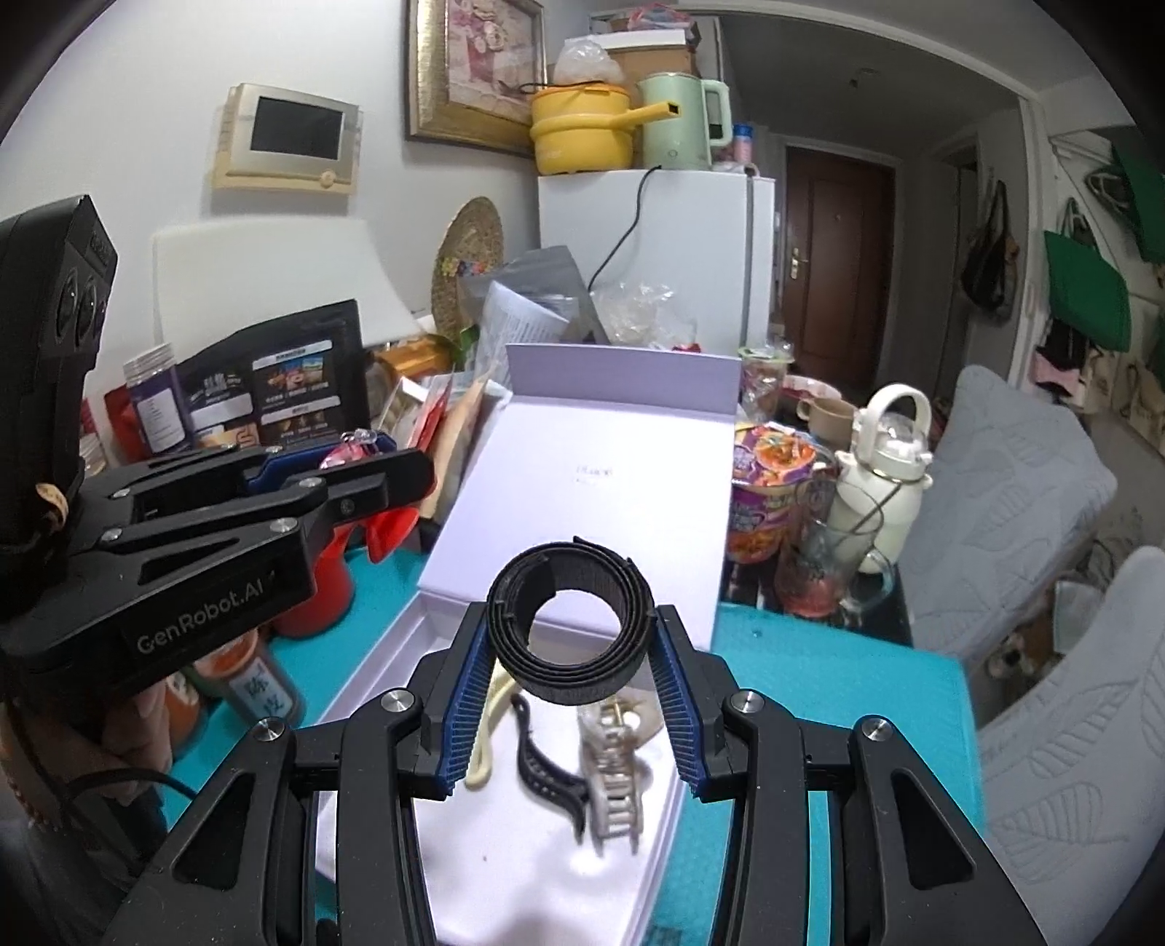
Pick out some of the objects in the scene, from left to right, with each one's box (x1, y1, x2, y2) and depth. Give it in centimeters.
- white open box: [323, 345, 739, 946], 37.7 cm
- black hair clip: [511, 693, 589, 843], 22.7 cm
- yellow electric pot: [530, 82, 680, 175], 67.5 cm
- white refrigerator: [538, 170, 775, 355], 75.9 cm
- green electric kettle: [639, 72, 732, 170], 68.3 cm
- instant noodle cup: [726, 424, 821, 564], 40.7 cm
- clear glass pitcher: [774, 479, 895, 624], 32.9 cm
- white thermos bottle: [830, 383, 933, 563], 33.9 cm

